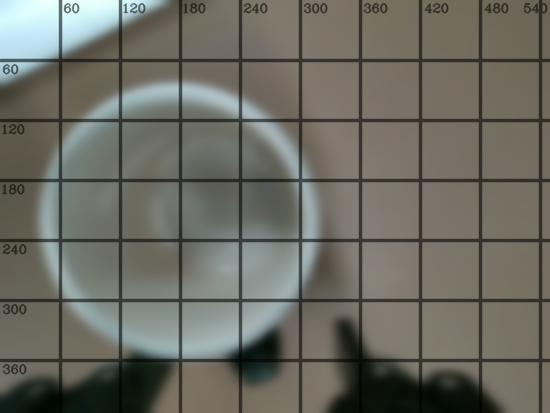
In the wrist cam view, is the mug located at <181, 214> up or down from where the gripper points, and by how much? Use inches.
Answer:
Offset is 2.0 in up.
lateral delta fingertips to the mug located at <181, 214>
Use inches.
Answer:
Around 1.8 in to the left.
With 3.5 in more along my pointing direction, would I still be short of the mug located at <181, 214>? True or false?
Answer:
False
